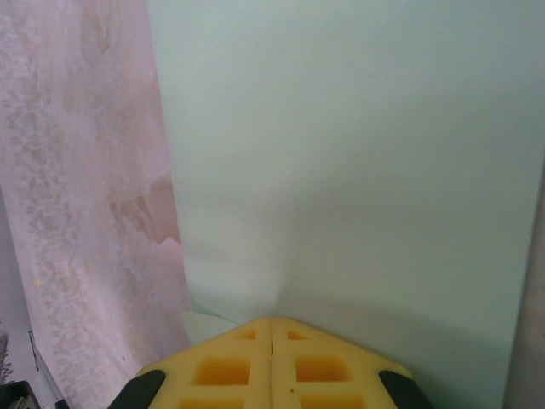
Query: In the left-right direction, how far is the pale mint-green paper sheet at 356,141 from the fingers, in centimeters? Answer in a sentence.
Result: To be in line with the pale mint-green paper sheet at 356,141, the fingertips should slide 1.6 cm to the right.
